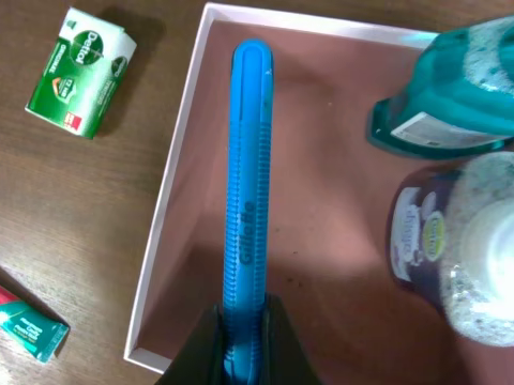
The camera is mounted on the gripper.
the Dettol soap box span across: 2.1 inches
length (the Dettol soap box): 3.4 inches
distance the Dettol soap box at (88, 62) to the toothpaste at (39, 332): 8.6 inches
